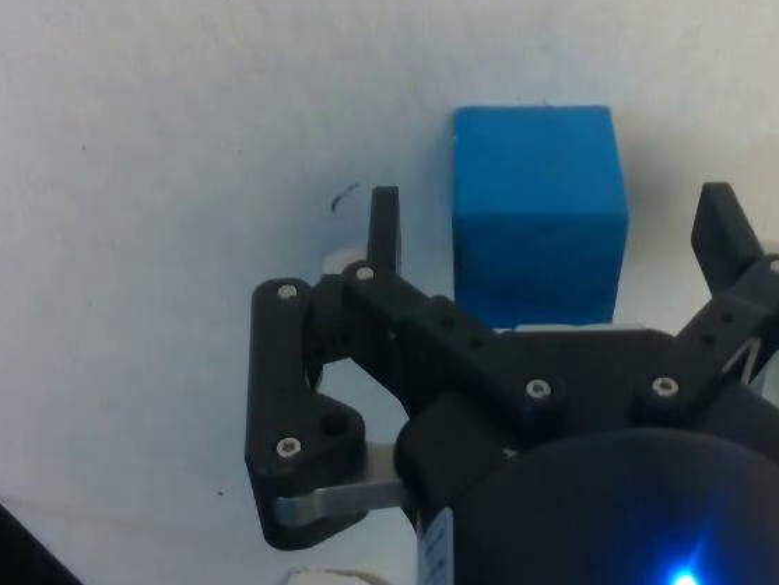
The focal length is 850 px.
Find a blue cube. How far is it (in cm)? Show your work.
Position in the image: (539, 221)
Opposite edges: (453, 216), (627, 216)
Size in pixels = 627 - 453 = 174 px
True size ≈ 4.7 cm
Depth = focal length × true size / size in pixels = 850 × 4.7 / 174 = 23.0 cm
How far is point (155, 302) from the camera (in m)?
0.34
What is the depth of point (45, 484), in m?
0.44
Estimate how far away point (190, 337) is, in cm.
35.1
